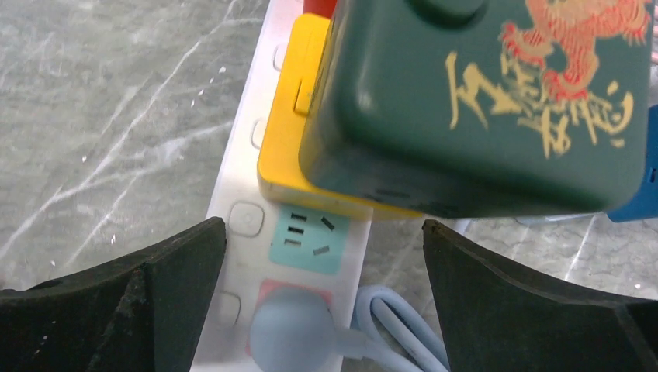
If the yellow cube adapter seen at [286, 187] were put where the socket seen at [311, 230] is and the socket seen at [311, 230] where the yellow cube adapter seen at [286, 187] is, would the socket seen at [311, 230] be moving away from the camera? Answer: No.
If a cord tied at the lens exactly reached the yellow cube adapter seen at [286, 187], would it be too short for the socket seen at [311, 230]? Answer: Yes.
